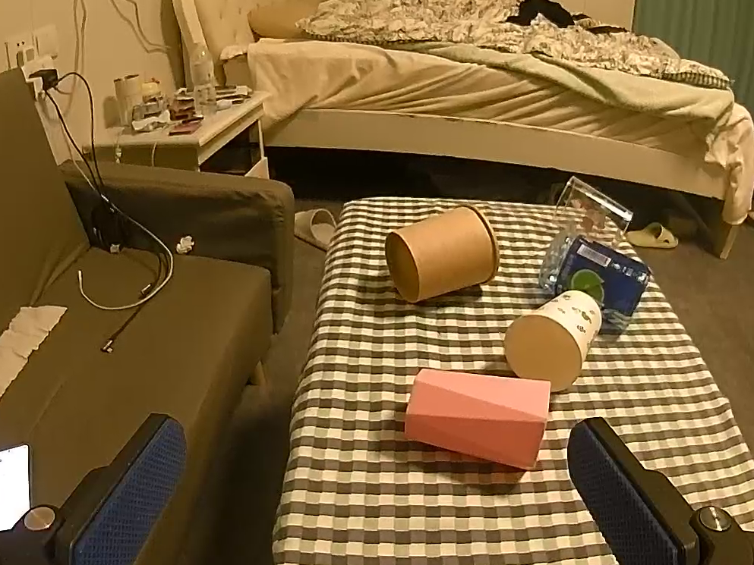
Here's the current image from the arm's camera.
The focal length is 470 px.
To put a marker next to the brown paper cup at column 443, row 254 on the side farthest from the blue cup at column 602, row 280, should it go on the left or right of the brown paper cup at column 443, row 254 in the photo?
Left.
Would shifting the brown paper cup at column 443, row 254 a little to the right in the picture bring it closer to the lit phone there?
No.
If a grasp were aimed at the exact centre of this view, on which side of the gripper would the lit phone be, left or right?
Left.
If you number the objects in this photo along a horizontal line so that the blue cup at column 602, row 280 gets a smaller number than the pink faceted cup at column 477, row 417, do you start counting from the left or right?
Right.
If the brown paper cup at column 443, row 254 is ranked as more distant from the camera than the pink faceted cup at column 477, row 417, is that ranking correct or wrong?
Correct.
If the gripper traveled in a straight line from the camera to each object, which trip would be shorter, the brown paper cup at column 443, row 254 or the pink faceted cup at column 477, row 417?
The pink faceted cup.
